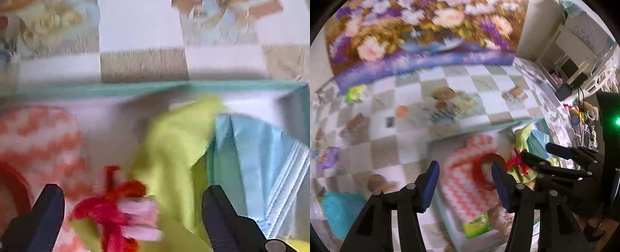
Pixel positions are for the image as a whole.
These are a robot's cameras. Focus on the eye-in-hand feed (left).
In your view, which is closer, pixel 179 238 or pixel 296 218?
pixel 179 238

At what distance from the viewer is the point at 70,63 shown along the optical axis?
0.22 metres

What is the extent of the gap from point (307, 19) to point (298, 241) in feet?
0.65

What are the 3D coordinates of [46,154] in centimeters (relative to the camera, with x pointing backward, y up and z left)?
(-16.4, -1.8, 6.4)

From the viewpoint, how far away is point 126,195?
0.487 ft

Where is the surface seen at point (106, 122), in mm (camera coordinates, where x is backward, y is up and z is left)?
(-206, 2, 35)

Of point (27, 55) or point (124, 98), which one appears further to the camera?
point (27, 55)

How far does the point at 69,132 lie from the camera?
7.24 inches

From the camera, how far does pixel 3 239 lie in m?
0.08

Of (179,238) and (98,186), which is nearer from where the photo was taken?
(179,238)

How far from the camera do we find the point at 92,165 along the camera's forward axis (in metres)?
0.20

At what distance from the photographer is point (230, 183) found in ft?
0.55

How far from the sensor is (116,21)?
0.23 m

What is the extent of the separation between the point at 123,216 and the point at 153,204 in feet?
0.06

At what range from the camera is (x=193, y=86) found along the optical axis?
0.19 m

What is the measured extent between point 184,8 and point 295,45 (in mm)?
105

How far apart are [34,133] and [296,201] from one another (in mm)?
191

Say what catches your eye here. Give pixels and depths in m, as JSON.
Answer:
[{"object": "worktop", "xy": [135, 59], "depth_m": 0.222}]
